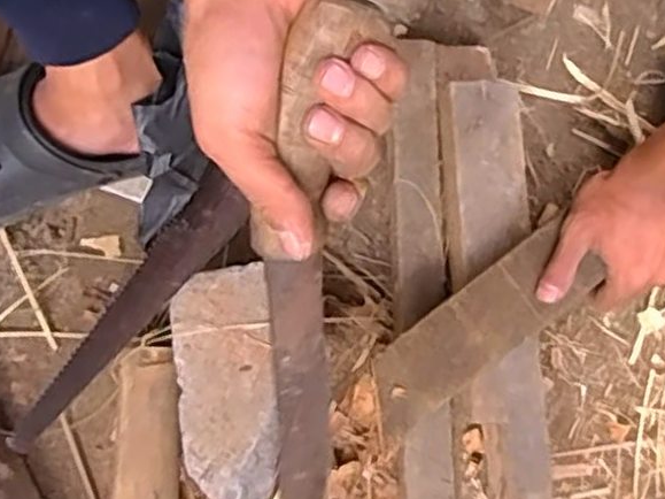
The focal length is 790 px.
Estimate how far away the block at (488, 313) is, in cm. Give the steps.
Edge pixels: (383, 429), (600, 260)
Actual size ≈ 19.5 cm
Size in the image = sqrt((600 - 383)^2 + (429 - 260)^2) = 275 px
Distance from the camera = focal length * actual size / size in the image = 790 * 19.5 / 275 = 56.0 cm
